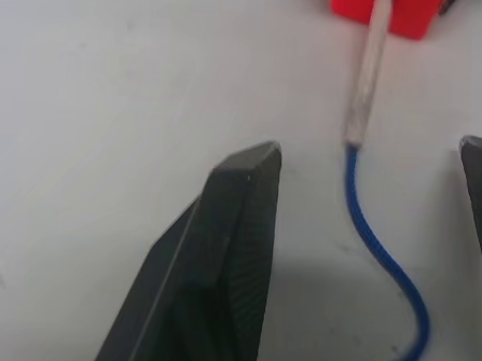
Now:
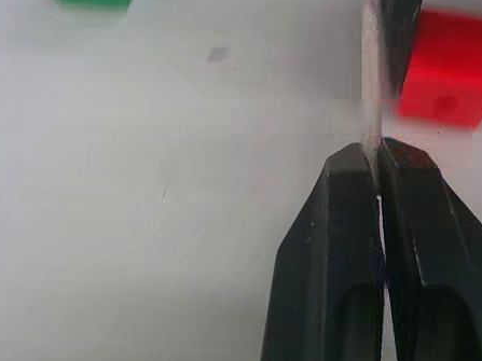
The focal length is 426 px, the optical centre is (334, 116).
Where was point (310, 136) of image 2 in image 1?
[300, 28]
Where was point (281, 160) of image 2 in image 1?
[266, 52]
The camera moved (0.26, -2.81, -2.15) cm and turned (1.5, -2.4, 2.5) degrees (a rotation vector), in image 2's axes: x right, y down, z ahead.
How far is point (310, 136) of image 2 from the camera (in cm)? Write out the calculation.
Same point in image 1: (300, 28)
Lens distortion: small
With the camera's turn undone = (300, 28) rotated by (-1.5, 2.4, -2.5) degrees = (314, 41)
Disparity in y = 41 − 136 = -95 px
Pixels from centre = 41 − 116 = -75 px
Depth = (focal length × move down − pixels from centre × move ahead) / disparity = (426 × (-2.81) − (-75) × (-2.15)) / (-95) = (-1197.06 − 161.25) / (-95) = -1358.31 / (-95) = 14.3 cm
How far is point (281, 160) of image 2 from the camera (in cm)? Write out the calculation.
Same point in image 1: (266, 52)
Lens distortion: small
With the camera's turn undone = (266, 52) rotated by (-1.5, 2.4, -2.5) degrees = (282, 66)
Disparity in y = 66 − 160 = -94 px
Pixels from centre = 66 − 116 = -50 px
Depth = (focal length × move down − pixels from centre × move ahead) / disparity = (426 × (-2.81) − (-50) × (-2.15)) / (-94) = (-1197.06 − 107.5) / (-94) = -1304.56 / (-94) = 13.9 cm
